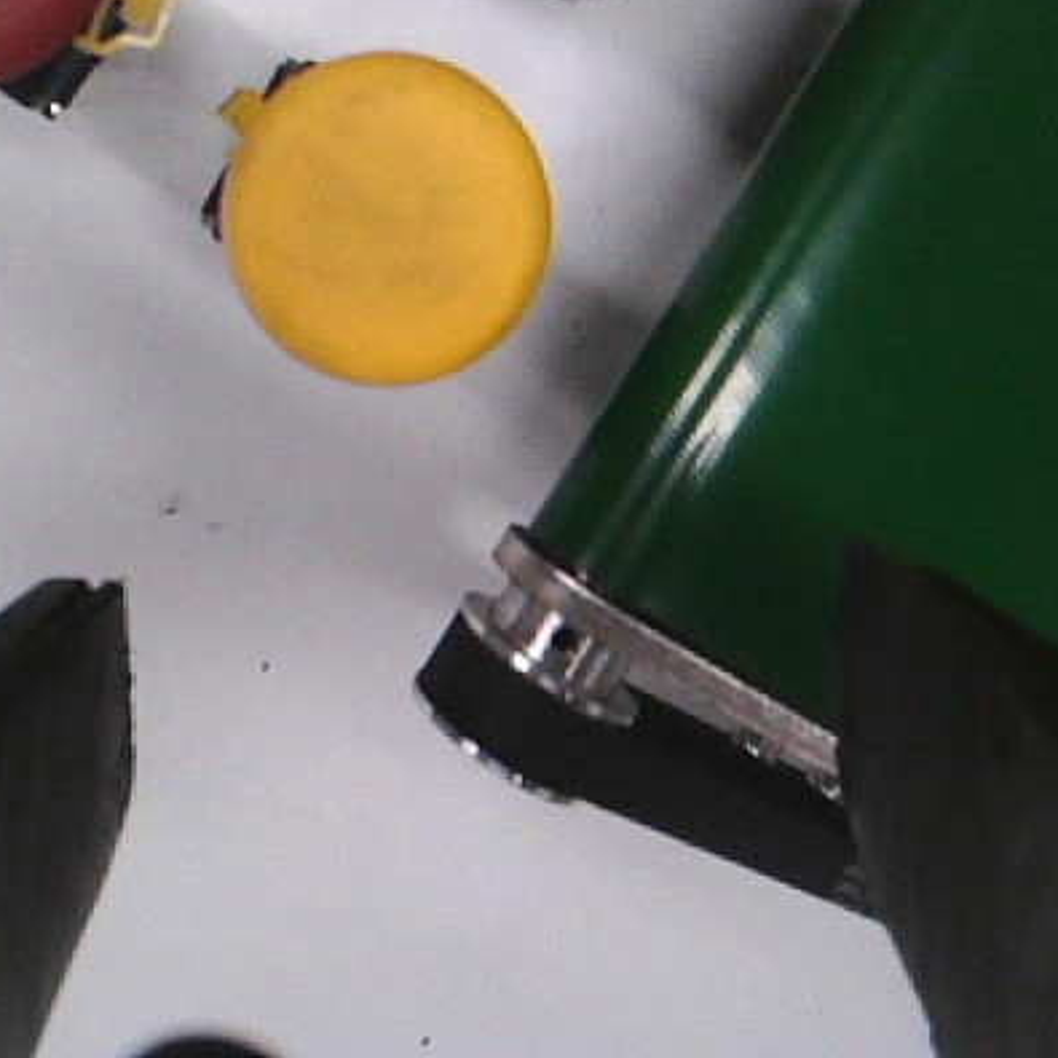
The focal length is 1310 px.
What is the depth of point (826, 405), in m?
0.169
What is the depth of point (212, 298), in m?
0.222
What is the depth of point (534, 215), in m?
0.154
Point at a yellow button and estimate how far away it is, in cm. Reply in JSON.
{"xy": [387, 194], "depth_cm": 14.9}
